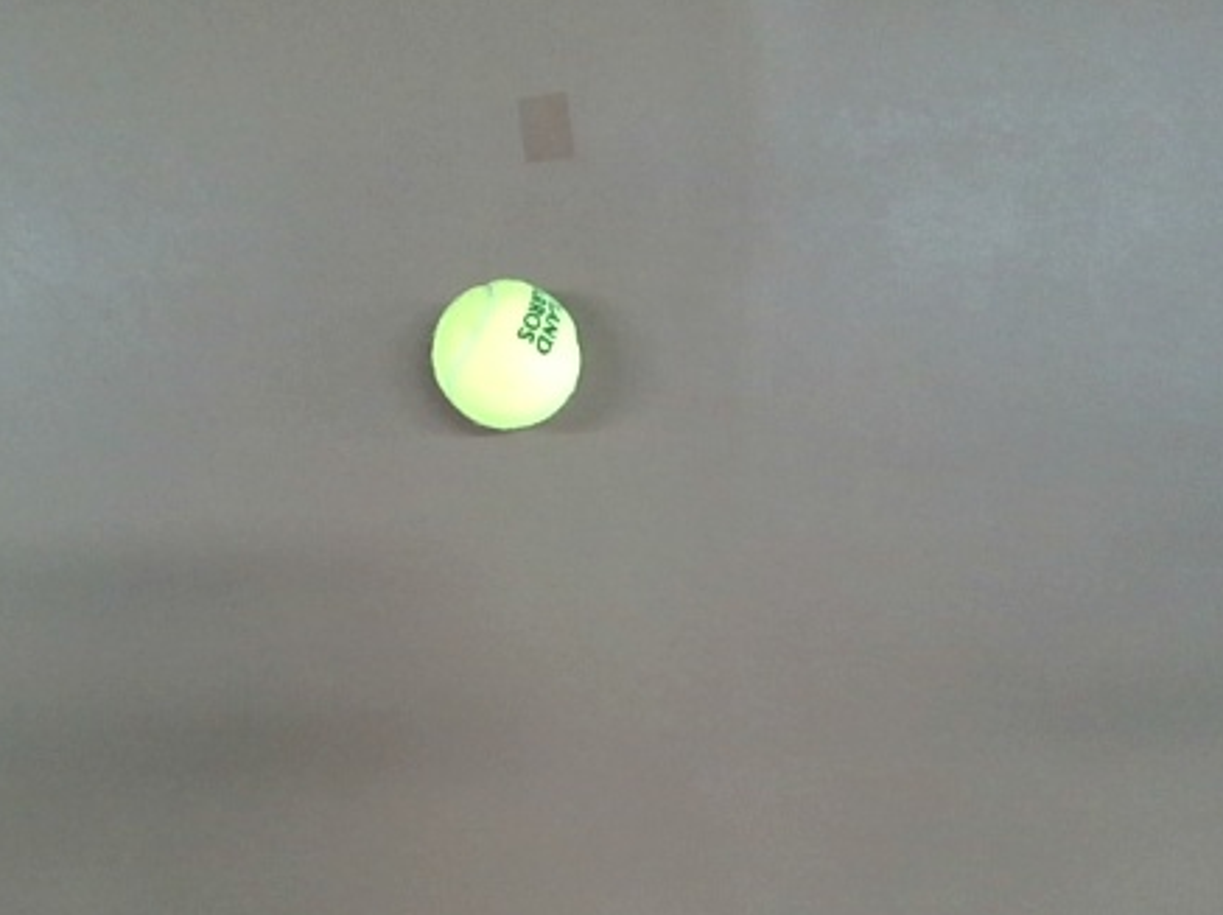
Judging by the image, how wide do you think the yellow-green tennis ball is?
0.067 metres

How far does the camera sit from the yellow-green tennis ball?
0.486 metres

